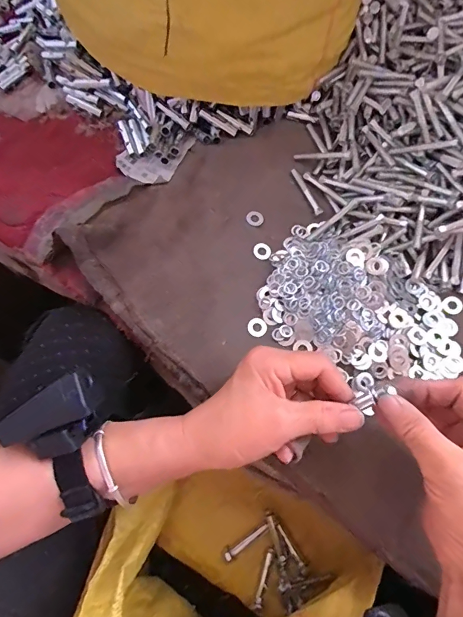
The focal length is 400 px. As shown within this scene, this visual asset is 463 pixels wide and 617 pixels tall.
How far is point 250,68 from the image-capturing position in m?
0.39

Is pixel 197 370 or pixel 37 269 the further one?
pixel 37 269

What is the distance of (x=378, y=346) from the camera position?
35.4cm

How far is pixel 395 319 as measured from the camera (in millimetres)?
357

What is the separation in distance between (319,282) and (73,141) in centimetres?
31.0

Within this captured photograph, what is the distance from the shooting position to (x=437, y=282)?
0.37 metres

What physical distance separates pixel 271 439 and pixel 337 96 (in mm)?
353

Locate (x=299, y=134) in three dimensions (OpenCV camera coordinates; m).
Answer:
(0.073, -0.187, 0.432)

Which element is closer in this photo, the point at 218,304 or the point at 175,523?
the point at 218,304

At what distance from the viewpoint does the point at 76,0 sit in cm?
43.1

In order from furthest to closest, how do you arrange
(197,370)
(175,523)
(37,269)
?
(175,523) > (37,269) > (197,370)

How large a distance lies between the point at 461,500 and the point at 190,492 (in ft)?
0.96

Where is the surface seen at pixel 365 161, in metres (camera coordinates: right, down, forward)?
(0.135, -0.149, 0.408)

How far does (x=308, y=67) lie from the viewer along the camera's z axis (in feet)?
1.29

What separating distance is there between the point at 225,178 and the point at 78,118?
188 mm

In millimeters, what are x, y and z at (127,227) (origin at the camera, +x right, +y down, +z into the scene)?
(-99, -77, 385)

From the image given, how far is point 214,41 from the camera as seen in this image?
0.37 m

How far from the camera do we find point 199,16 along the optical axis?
354mm

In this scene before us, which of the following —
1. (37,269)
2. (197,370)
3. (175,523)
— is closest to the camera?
(197,370)

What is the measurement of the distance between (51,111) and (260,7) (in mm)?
253

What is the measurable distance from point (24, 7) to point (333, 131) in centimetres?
42.8

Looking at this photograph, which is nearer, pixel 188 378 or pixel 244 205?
pixel 188 378

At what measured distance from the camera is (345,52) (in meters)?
0.41
